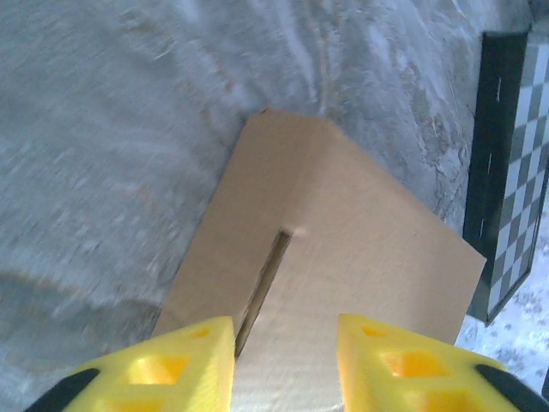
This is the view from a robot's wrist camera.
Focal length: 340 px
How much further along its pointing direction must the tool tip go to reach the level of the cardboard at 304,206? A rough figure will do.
Approx. 6 cm
